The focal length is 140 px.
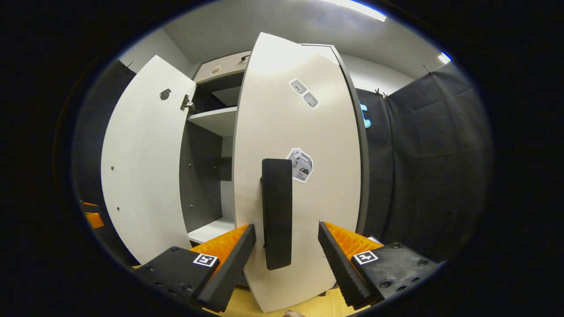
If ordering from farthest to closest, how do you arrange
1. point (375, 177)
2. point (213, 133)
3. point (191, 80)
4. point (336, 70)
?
1. point (375, 177)
2. point (213, 133)
3. point (191, 80)
4. point (336, 70)

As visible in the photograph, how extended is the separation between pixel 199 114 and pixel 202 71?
0.216 m

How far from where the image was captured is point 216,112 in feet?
1.160

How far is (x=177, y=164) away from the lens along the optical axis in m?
0.328

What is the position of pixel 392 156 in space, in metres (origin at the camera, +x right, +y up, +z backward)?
(0.785, 0.045, -0.772)

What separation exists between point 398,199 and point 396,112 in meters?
0.730

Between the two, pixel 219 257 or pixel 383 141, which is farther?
pixel 383 141

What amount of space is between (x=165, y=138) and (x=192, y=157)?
5.75 inches

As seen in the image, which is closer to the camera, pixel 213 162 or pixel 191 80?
pixel 191 80

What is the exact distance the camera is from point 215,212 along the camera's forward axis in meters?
0.523

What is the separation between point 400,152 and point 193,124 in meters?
1.182

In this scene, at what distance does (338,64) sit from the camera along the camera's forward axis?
0.957 feet

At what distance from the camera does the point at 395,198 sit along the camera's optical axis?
2.303ft

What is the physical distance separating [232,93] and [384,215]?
3.932 ft

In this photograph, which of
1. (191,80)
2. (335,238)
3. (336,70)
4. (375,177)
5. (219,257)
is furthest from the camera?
(375,177)

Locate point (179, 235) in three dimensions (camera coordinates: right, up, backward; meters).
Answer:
(-0.316, -0.255, -0.281)

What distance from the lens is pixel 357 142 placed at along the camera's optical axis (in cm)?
25.7

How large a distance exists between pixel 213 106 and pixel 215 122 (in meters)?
0.152

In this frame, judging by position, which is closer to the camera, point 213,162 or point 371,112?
point 213,162

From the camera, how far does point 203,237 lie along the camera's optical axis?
34.6cm

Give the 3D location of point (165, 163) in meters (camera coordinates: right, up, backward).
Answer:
(-0.313, -0.003, -0.278)

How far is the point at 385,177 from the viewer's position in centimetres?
76.0

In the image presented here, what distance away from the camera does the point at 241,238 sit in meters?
0.105
